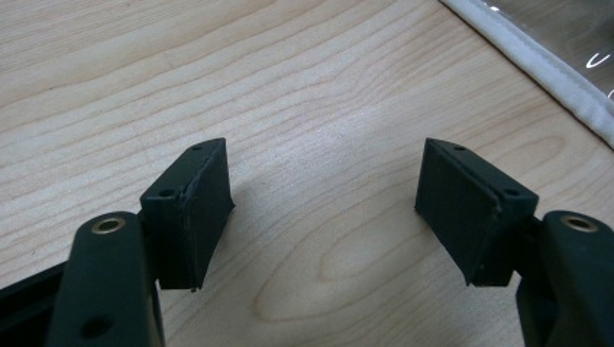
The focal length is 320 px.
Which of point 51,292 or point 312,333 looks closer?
point 51,292

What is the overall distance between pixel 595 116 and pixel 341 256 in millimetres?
114

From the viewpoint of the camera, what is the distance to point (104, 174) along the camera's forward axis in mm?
111

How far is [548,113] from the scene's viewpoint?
0.128 metres

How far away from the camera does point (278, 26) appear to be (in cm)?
14.5

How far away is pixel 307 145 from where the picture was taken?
119 mm

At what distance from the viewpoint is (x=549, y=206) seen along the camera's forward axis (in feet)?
0.364

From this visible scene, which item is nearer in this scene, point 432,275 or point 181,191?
point 181,191

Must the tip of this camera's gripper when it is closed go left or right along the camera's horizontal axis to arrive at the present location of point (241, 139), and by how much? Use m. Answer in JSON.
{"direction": "left", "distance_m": 0.030}

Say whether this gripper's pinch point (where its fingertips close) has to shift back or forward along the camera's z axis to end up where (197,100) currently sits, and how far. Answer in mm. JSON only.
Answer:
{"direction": "forward", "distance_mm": 18}

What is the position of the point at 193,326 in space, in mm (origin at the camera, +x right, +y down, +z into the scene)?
(-33, 45, 92)

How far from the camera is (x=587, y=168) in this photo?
0.386 ft

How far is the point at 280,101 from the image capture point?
12.7 centimetres

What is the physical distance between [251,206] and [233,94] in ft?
0.159

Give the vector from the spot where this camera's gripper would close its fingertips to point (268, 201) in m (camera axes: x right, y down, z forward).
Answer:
(-0.018, 0.014, 0.001)

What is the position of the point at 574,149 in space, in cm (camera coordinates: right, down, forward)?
(10.4, -0.9, 12.1)

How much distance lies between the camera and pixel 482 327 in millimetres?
93

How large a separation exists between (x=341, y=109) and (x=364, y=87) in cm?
1.5

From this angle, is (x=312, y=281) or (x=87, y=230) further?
(x=312, y=281)

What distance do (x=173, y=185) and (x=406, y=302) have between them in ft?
0.247

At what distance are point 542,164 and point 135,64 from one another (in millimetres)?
168

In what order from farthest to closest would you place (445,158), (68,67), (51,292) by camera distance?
(68,67)
(445,158)
(51,292)

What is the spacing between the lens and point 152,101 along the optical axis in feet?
0.410

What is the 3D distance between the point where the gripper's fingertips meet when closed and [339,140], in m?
0.016

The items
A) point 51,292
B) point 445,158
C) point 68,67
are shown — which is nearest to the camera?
point 51,292

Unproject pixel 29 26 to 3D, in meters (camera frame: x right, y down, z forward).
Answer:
(-0.125, -0.066, 0.141)

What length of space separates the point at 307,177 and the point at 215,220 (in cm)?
3.9
